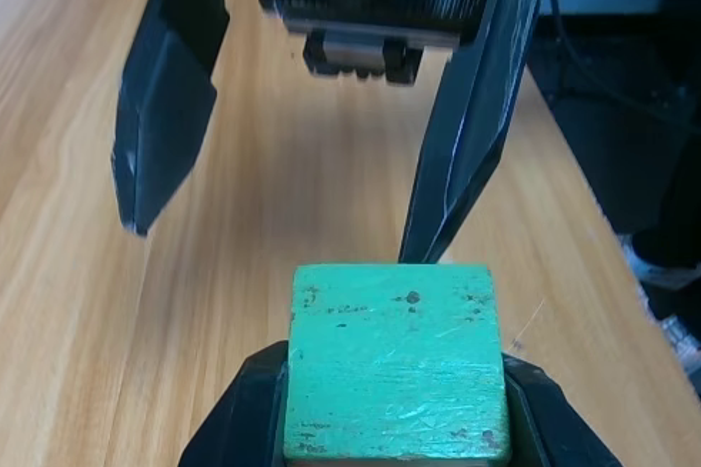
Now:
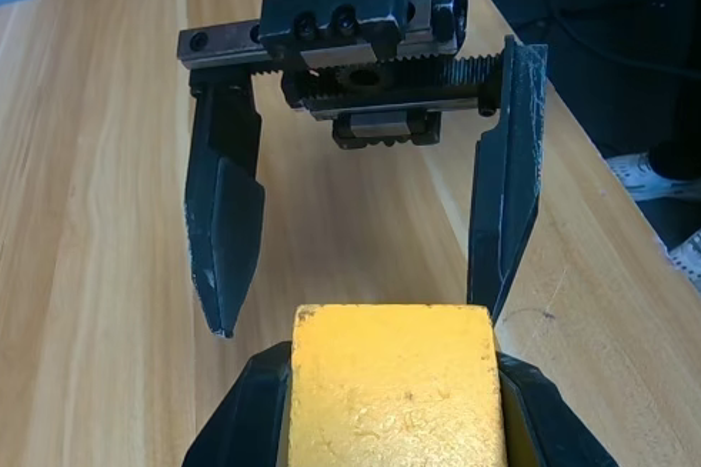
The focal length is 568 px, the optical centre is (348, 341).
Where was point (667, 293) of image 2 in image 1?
[641, 344]
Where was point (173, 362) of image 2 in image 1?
[112, 320]
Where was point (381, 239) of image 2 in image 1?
[360, 238]
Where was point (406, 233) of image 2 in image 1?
[386, 237]
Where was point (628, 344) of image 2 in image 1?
[595, 388]
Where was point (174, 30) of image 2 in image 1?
hidden
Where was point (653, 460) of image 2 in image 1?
out of view
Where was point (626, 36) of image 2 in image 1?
[628, 124]
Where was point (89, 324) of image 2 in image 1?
[30, 266]
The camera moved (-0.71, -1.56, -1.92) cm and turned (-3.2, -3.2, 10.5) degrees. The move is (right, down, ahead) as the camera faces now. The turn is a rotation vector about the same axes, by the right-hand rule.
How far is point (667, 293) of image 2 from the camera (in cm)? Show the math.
In image 1: (641, 344)
Lens distortion: small
Corrected for the turn = (641, 344) rotated by (3.2, 3.2, -10.5) degrees = (676, 254)
Disparity in y = 254 − 293 = -39 px
Pixels from centre = 254 − 341 = -87 px
Depth = (focal length × move down − pixels from centre × move ahead) ÷ disparity = (568 × (-1.56) − (-87) × (-1.92)) ÷ (-39) = (-886.08 − 167.04) ÷ (-39) = -1053.12 ÷ (-39) = 27.0 cm
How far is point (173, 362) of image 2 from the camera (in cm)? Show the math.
In image 1: (112, 320)
Lens distortion: small
Corrected for the turn = (112, 320) rotated by (3.2, 3.2, -10.5) degrees = (145, 329)
Disparity in y = 329 − 362 = -33 px
Pixels from centre = 329 − 341 = -12 px
Depth = (focal length × move down − pixels from centre × move ahead) ÷ disparity = (568 × (-1.56) − (-12) × (-1.92)) ÷ (-33) = (-886.08 − 23.04) ÷ (-33) = -909.12 ÷ (-33) = 27.5 cm
